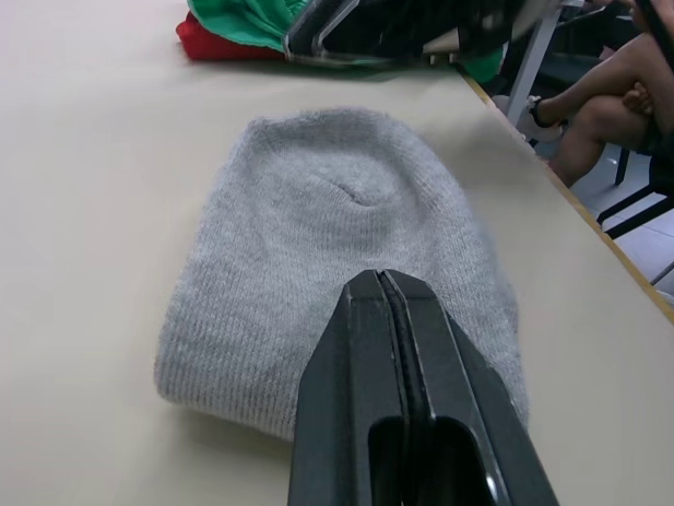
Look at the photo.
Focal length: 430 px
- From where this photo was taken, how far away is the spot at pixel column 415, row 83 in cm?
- About 31 centimeters from the camera.
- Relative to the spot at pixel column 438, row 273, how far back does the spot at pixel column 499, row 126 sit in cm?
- Approximately 16 centimeters.
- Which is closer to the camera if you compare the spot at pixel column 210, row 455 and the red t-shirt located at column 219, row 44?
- The spot at pixel column 210, row 455.
